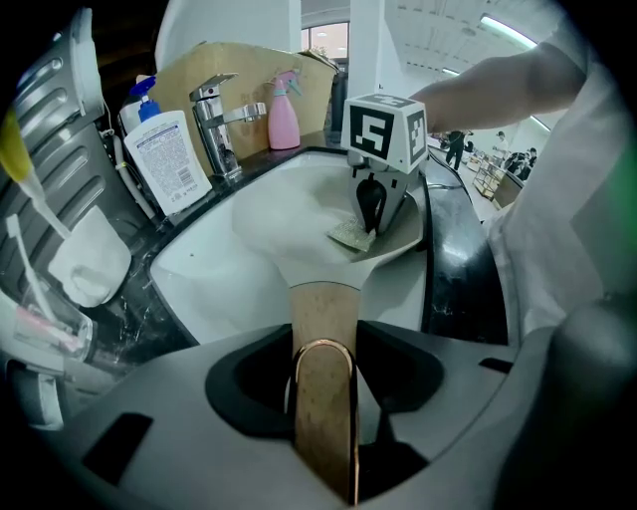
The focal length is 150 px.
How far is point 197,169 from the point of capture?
7.15 inches

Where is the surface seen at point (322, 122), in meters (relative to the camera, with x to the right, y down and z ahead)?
(0.016, -0.572, 0.542)

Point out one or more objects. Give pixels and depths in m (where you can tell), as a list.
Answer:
- chrome tap (222, 120)
- white pump bottle (166, 154)
- pink spray bottle (284, 112)
- scrubber (350, 235): 0.267 m

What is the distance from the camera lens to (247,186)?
25.5 centimetres

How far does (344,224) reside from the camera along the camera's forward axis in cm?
29.2

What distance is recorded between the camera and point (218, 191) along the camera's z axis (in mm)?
218

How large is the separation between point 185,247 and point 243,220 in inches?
4.13

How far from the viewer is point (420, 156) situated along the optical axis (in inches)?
5.48

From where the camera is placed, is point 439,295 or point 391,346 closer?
point 391,346

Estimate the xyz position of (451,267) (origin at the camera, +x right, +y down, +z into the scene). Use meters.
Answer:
(0.127, 0.015, 0.118)

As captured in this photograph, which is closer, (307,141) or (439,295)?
(439,295)

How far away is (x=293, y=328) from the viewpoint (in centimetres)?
9.3

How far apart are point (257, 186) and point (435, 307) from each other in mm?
320

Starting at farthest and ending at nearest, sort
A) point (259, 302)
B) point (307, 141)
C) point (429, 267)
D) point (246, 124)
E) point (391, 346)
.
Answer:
point (307, 141) > point (246, 124) > point (259, 302) > point (429, 267) > point (391, 346)

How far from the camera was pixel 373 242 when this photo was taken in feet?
0.82

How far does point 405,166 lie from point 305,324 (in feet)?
0.56

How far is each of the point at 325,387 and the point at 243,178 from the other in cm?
31.1

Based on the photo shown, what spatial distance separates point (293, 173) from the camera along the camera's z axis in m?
0.32
